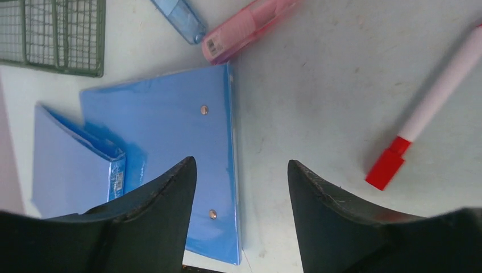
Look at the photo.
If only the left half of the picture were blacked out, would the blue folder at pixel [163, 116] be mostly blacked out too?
yes

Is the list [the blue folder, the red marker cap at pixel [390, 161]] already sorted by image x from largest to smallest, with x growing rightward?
no

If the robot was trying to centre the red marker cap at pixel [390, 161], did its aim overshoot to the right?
no

